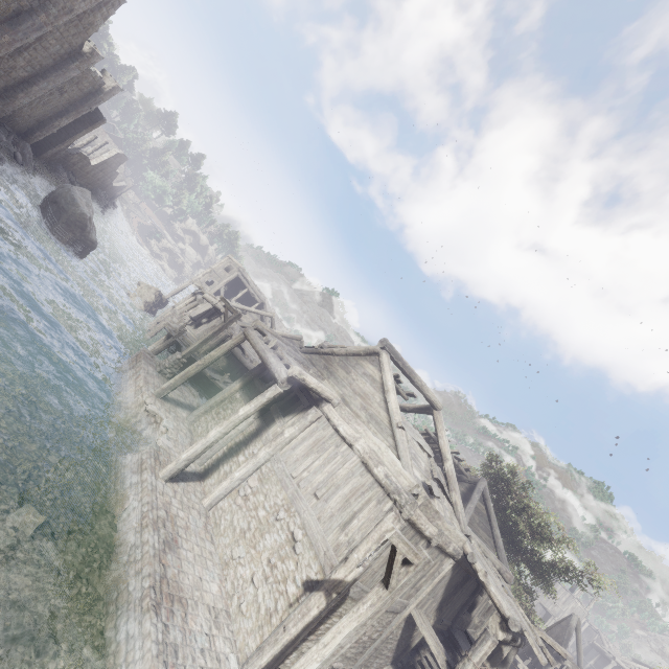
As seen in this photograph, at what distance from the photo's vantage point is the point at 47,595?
644 cm

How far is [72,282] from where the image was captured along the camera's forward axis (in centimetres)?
2020

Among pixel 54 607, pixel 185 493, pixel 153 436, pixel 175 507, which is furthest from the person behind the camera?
pixel 153 436

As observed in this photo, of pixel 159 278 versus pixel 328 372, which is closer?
pixel 328 372

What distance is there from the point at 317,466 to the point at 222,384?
13307mm

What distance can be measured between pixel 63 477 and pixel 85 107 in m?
33.4

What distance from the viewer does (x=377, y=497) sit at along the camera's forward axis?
30.6 ft

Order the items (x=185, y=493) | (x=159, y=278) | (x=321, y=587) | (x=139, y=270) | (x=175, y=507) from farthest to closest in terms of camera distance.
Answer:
(x=159, y=278)
(x=139, y=270)
(x=185, y=493)
(x=175, y=507)
(x=321, y=587)

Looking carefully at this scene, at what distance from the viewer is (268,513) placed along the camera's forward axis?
1049cm

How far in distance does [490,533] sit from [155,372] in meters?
20.2

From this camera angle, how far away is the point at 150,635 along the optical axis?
6.39 meters

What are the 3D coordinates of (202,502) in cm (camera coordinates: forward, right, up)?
(1149, -454, -576)

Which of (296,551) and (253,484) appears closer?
(296,551)

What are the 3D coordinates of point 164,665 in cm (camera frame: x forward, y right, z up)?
(632, -321, -625)

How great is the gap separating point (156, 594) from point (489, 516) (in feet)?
61.2

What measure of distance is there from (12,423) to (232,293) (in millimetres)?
35919

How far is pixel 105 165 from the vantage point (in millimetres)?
43875

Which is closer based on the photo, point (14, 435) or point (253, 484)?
point (14, 435)

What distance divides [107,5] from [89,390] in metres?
25.6

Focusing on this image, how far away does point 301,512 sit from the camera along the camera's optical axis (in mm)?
9977

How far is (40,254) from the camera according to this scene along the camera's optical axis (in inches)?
744

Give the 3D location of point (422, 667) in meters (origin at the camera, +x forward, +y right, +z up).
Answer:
(13.98, 3.69, -13.92)

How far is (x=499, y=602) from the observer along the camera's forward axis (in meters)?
10.5
